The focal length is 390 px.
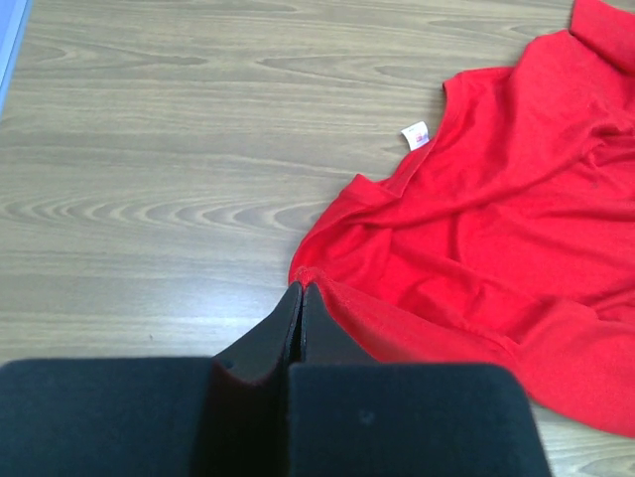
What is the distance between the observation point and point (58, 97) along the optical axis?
0.36 m

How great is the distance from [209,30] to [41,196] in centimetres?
23.0

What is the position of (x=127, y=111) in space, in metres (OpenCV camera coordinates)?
(-0.183, -0.125, 0.365)

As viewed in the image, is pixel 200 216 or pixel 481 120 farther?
pixel 481 120

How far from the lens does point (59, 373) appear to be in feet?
0.11

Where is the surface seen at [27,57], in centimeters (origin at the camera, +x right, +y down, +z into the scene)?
(-28.3, -17.9, 37.1)

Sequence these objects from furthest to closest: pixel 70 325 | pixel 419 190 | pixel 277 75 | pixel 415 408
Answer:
pixel 277 75 → pixel 419 190 → pixel 70 325 → pixel 415 408

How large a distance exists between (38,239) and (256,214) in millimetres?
185

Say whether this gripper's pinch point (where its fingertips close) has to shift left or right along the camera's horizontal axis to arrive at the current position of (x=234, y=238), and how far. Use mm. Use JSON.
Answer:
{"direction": "left", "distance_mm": 69}

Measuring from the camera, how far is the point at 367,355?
0.263 ft

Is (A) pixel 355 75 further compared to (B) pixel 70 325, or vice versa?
(A) pixel 355 75

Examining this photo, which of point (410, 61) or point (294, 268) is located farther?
point (410, 61)

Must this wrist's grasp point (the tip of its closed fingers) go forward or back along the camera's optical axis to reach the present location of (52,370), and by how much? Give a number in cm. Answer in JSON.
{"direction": "back", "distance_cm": 11.6}

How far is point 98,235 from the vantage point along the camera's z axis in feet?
1.09

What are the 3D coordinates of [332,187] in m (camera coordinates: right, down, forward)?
(0.012, -0.052, 0.365)

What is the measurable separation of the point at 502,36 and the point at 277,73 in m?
0.26

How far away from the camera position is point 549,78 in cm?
40.7

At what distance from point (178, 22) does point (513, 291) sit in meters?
0.42

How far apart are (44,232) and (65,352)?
105 mm

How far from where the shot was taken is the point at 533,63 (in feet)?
1.33

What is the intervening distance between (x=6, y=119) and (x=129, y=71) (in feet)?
0.39

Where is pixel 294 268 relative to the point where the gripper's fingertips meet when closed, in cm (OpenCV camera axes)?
(-1.6, 0.3, 18.8)

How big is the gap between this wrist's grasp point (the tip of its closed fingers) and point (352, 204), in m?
0.20

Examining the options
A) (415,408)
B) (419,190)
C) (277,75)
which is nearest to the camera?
(415,408)

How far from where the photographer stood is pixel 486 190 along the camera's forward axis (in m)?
0.36

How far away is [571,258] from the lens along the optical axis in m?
0.37

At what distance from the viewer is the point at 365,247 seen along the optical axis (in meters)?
0.34
